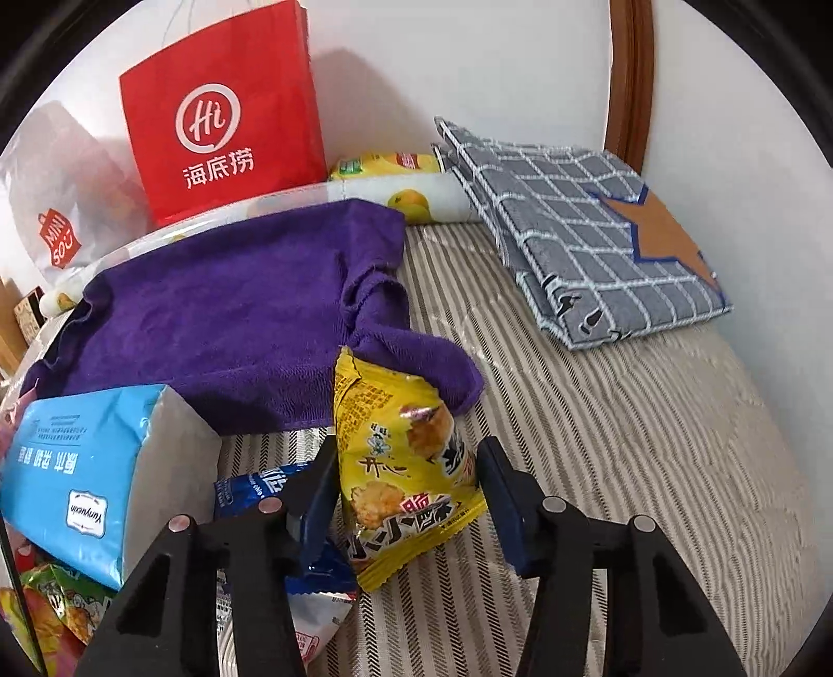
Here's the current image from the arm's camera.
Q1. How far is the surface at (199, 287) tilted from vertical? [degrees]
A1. 87

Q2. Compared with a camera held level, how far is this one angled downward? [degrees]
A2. 43

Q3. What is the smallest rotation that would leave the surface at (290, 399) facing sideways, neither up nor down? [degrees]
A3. 9

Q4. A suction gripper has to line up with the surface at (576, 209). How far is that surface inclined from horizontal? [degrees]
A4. 11

